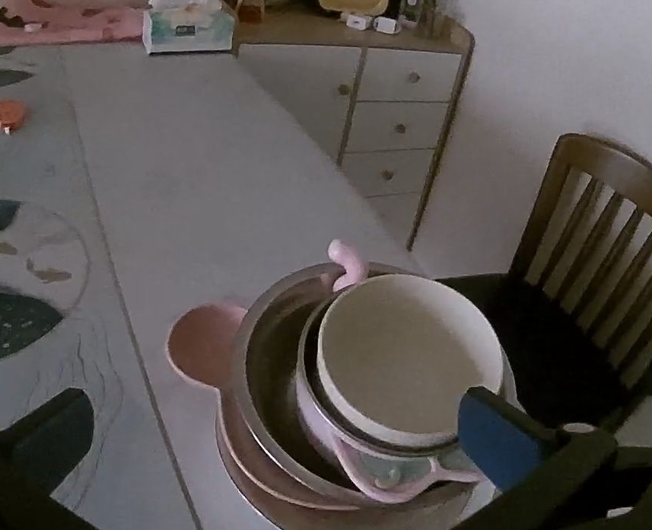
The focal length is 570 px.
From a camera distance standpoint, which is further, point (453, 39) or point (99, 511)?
point (453, 39)

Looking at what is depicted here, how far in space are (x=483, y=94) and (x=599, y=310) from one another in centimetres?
59.4

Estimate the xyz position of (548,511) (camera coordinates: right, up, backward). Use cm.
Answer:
(3.2, -3.5, -7.1)

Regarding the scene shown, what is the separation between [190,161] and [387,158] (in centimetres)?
81.3

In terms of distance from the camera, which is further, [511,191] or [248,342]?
[511,191]

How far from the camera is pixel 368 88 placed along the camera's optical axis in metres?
1.262

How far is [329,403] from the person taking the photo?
0.310m

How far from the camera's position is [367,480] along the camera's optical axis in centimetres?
29.2

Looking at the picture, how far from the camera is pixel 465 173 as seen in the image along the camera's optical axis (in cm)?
144.0

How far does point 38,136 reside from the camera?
0.678 meters

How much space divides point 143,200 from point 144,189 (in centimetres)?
2.5

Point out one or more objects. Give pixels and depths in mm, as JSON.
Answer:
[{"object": "cream bowl", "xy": [409, 352], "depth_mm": 343}, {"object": "tissue box", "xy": [189, 24], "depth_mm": 959}, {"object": "dark wooden chair", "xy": [626, 253], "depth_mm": 1022}, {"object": "table", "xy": [170, 177], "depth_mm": 655}, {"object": "steel bowl", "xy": [276, 359], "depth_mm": 361}, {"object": "pink patterned bowl", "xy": [379, 470], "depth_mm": 296}]

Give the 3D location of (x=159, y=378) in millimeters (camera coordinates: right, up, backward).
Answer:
(-129, -89, -427)

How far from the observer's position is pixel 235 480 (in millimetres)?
327

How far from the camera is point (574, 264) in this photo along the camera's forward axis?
111.4 centimetres

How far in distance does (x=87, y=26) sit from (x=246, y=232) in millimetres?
734

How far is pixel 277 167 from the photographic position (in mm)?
721

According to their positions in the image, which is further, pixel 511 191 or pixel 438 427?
pixel 511 191
